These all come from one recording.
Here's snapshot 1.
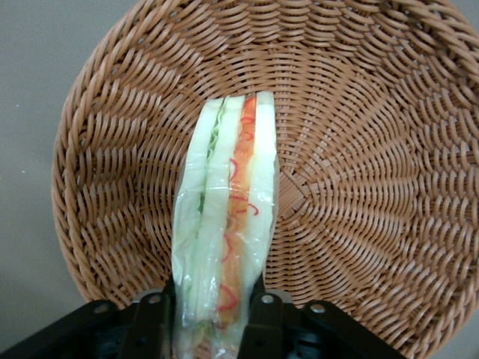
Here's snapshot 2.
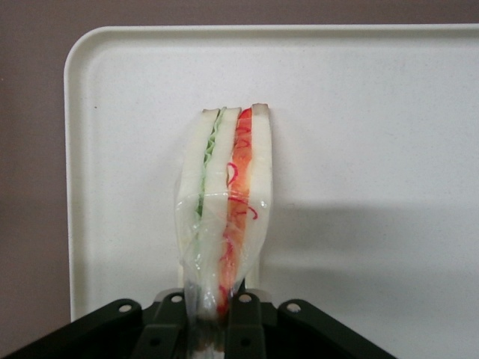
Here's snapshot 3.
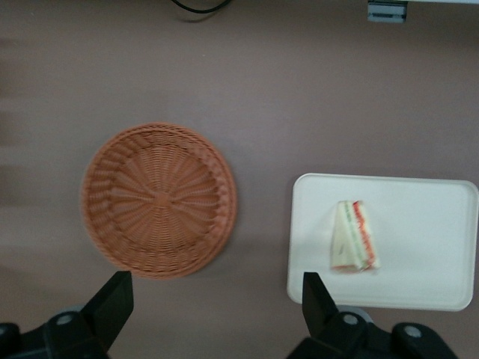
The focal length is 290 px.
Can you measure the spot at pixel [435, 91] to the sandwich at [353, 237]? about 0.343 m
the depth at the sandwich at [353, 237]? about 0.559 m
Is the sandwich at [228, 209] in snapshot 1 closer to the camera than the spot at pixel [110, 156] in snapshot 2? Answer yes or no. yes
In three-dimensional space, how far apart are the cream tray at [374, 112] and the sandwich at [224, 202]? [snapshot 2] about 0.130 m
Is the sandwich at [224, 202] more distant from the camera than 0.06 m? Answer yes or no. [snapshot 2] yes
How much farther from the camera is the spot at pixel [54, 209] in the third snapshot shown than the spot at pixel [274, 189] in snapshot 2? 0.385 m
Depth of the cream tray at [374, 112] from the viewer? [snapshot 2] about 0.199 m
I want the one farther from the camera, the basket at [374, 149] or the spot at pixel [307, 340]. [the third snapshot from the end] the basket at [374, 149]
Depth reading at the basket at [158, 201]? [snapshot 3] about 0.577 m
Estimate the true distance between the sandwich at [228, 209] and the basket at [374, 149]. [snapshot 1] about 0.133 m
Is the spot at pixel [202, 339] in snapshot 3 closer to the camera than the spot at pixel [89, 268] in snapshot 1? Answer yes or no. no
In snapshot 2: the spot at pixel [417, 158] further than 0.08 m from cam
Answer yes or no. yes
